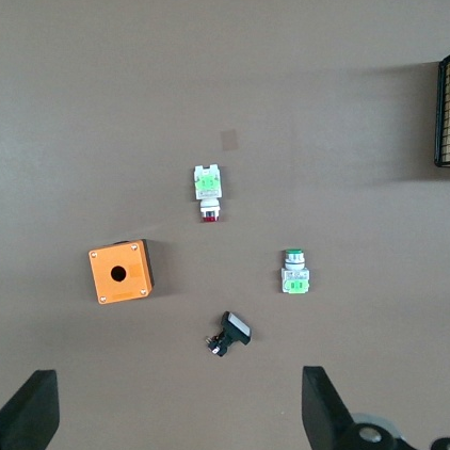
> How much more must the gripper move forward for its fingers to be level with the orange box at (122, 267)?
around 41.4 cm
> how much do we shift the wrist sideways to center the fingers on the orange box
11.3 cm to the left
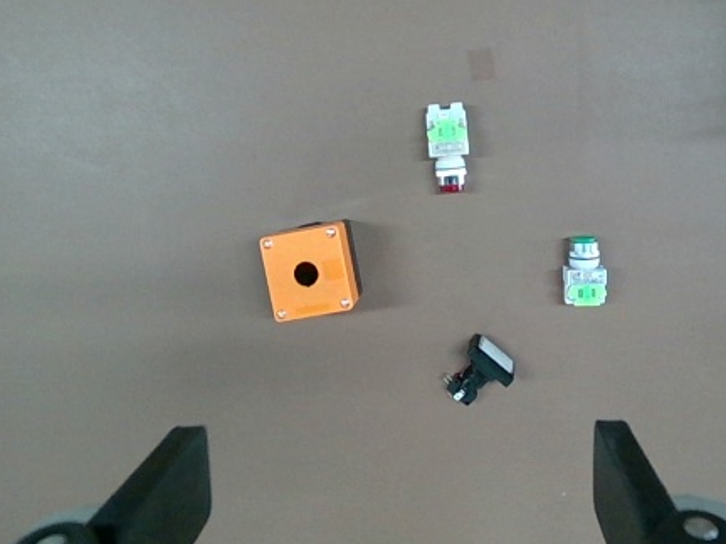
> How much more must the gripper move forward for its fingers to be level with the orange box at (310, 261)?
around 40.9 cm
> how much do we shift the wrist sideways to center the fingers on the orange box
11.1 cm to the left
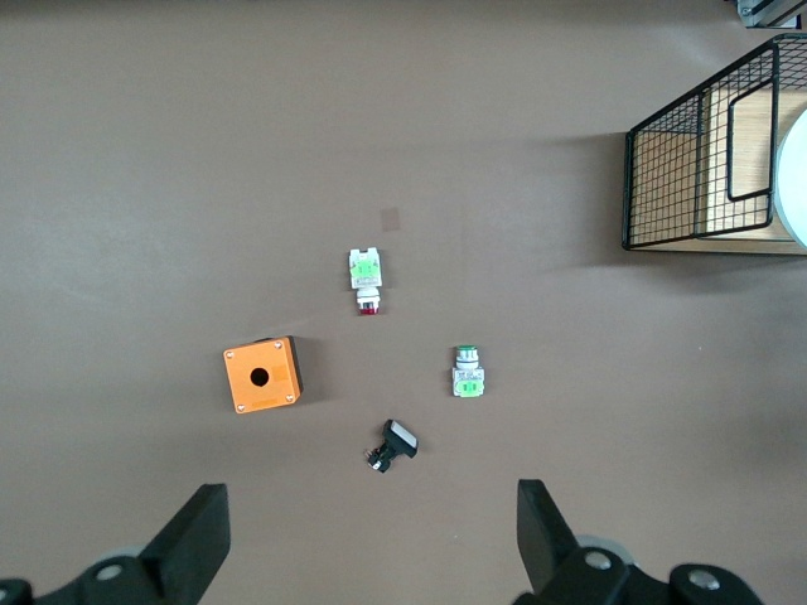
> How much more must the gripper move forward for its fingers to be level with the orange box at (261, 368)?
around 41.1 cm
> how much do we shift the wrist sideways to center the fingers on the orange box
16.3 cm to the left
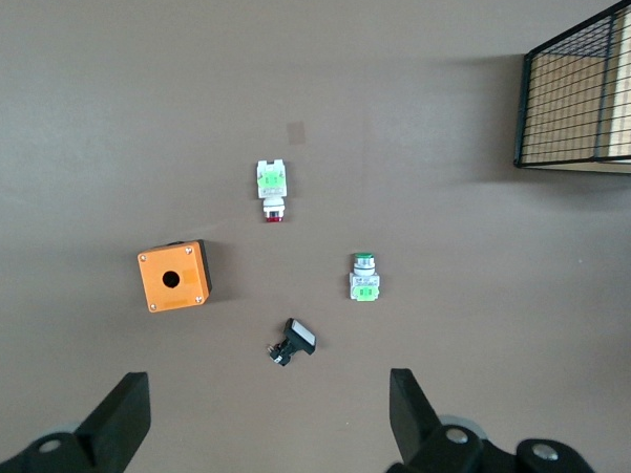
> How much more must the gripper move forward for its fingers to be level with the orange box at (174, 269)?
around 34.6 cm
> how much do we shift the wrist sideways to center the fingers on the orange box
14.6 cm to the left
